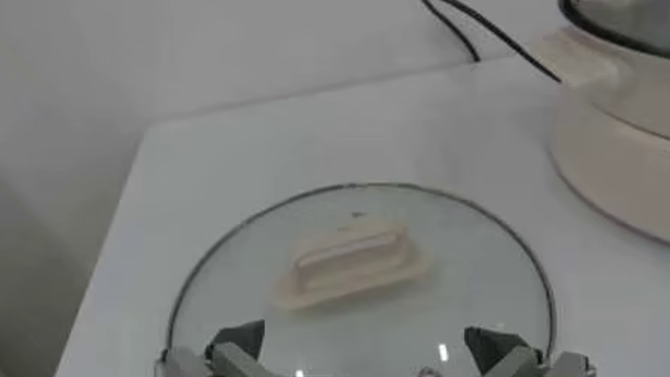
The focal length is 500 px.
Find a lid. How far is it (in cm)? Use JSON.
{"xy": [372, 267], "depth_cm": 35.3}
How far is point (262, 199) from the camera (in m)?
0.496
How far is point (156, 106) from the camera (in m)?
0.648
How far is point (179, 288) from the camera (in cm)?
41.4
